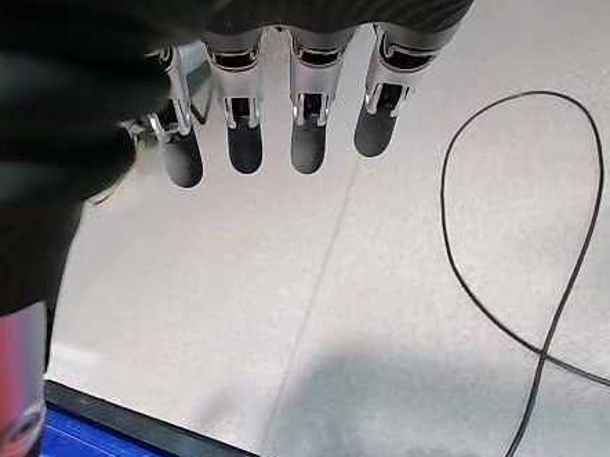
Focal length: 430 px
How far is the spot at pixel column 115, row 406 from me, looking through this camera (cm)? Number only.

23.6

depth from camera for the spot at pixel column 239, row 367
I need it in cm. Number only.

69.6

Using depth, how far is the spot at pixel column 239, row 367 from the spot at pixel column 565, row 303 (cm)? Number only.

46.9

